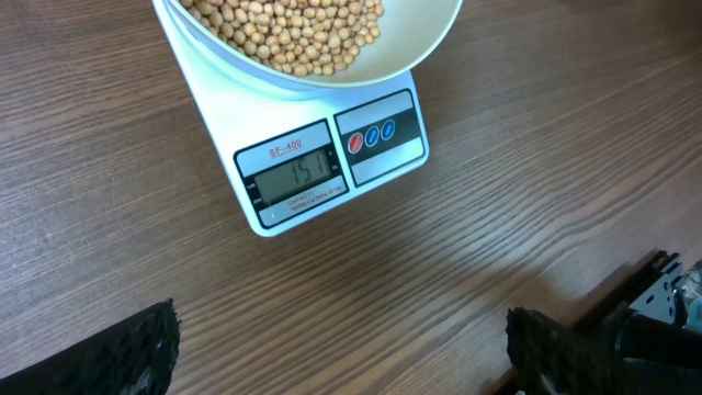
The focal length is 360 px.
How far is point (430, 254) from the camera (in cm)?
31.4
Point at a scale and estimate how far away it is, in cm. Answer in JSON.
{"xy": [315, 144], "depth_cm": 24.3}
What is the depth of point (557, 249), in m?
0.384
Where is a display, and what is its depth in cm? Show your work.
Position in the image: (286, 180)
Edge pixels: (260, 191), (327, 161)
Span in the image = sqrt((327 - 260)**2 + (191 - 161)**2) = 73 px
Physical span ~ 5.0 cm
Depth = focal length * physical span / span in the image = 360 * 5.0 / 73 = 24.7 cm
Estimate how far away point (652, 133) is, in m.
0.445
